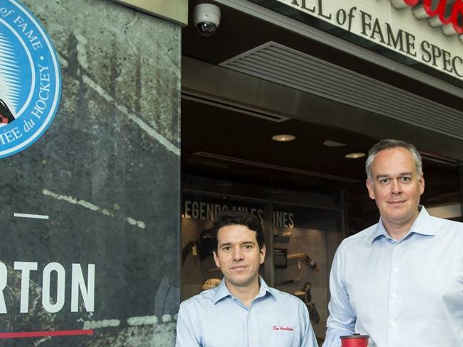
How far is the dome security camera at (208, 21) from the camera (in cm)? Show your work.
Edge pixels: (207, 2), (207, 36)
Real size ≈ 15.8 cm
Apparent size = 36 - 2 = 34 px
Focal length ≈ 620 px
Depth = focal length × real size / apparent size = 620 × 15.8 / 34 = 288.1 cm
